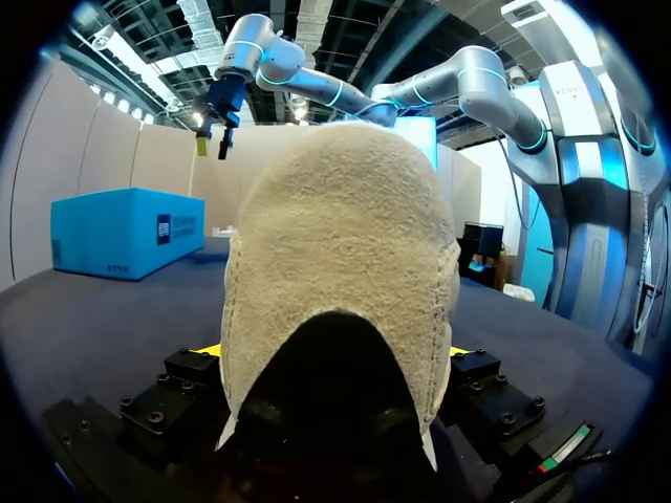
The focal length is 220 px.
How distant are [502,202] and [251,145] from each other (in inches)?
123.28

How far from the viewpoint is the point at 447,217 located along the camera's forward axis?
62 millimetres

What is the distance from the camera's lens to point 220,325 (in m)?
0.181

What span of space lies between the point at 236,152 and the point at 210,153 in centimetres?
36.0

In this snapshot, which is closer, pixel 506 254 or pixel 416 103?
pixel 416 103

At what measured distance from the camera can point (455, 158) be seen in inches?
86.58

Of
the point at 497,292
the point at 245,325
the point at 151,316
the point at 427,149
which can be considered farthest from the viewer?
the point at 427,149

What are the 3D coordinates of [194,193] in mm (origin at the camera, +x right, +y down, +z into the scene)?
(-1610, -728, 2127)

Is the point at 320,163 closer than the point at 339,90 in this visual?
Yes

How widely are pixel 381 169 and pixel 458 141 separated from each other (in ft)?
16.989

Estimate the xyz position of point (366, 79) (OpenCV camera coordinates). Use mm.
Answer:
(776, -4218, 3993)

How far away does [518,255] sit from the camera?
1.856 m

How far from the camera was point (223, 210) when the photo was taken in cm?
215.3

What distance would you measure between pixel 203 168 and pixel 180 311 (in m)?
2.569

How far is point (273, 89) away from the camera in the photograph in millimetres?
476

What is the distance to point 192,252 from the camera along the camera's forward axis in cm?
48.8

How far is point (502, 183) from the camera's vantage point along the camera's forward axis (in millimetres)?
2176

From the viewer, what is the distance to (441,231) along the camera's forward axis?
60 mm

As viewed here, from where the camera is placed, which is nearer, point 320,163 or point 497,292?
point 320,163

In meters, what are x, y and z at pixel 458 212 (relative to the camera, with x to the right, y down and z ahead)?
(1.486, -0.525, 2.307)

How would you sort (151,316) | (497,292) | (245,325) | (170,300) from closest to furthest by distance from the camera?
1. (245,325)
2. (151,316)
3. (170,300)
4. (497,292)

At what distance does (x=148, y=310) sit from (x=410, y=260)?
25.2 centimetres

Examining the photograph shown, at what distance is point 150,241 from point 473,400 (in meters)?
0.421
